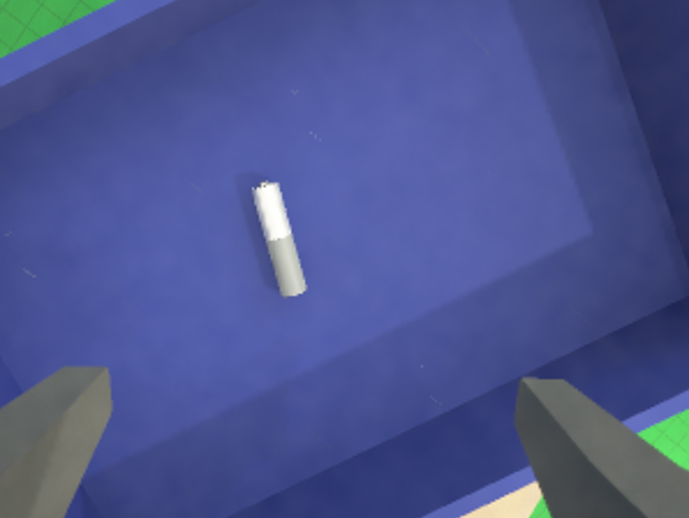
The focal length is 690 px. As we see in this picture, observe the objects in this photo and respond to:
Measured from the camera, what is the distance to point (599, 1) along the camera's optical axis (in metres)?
0.277

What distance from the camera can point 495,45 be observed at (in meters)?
0.275

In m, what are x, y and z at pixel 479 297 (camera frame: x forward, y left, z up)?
(0.291, -0.056, -0.017)

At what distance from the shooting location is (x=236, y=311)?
0.914 ft

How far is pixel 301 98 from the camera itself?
0.881ft

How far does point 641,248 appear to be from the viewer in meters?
0.297

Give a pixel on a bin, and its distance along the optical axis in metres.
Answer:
[428,169], 0.279 metres

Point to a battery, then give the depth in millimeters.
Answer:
(278, 239), 266 millimeters

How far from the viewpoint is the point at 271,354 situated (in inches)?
11.17

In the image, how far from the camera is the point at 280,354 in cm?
28.4

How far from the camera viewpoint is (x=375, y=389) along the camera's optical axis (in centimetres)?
29.2
